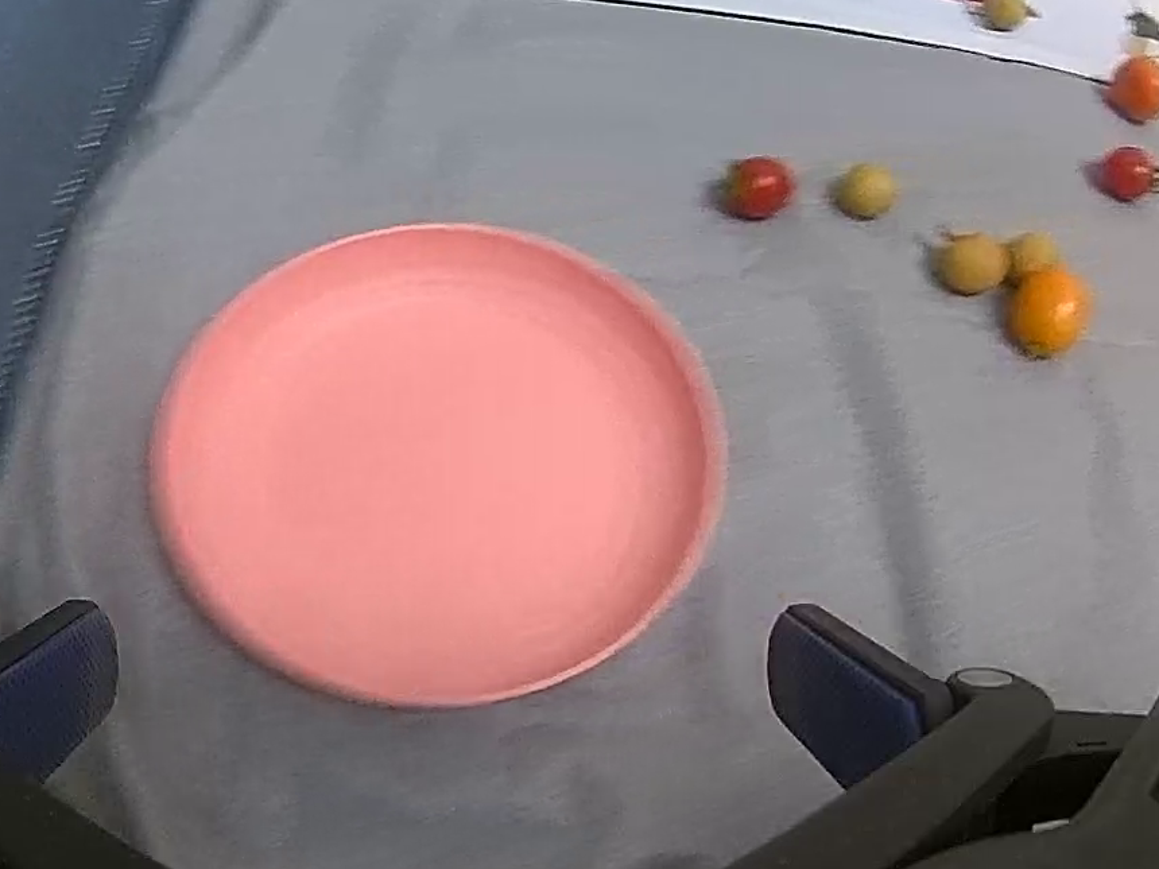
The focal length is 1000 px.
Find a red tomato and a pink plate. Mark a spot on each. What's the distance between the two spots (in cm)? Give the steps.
Red tomato: at (756, 189), depth ≈ 44.0 cm
Pink plate: at (442, 450), depth ≈ 37.4 cm
Difference across the image ≈ 18.3 cm
Depth difference = 44.0 - 37.4 = 6.6 cm
Total distance = sqrt(difference across the image^2 + depth difference^2) = sqrt(18.3^2 + 6.6^2) = 19.5 cm
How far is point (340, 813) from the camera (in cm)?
30.4
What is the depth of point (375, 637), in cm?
33.3
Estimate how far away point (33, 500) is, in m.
0.342
